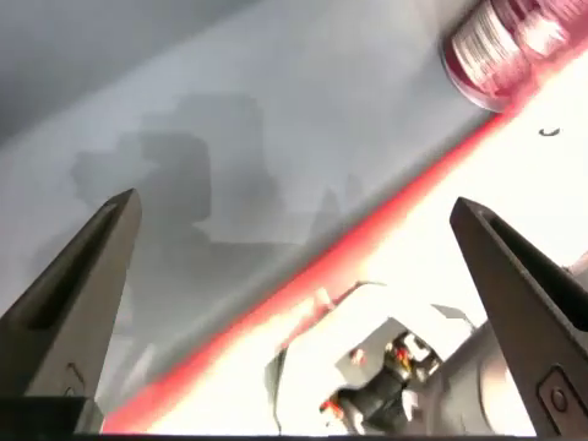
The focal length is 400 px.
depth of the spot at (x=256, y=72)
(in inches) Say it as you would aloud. nine inches
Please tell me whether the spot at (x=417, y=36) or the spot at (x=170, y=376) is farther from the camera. the spot at (x=417, y=36)
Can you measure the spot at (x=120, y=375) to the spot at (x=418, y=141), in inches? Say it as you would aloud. eight inches
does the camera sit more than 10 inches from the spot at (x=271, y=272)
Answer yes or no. no
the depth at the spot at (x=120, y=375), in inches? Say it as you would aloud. seven inches
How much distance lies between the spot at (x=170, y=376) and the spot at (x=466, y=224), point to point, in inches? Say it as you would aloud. six inches
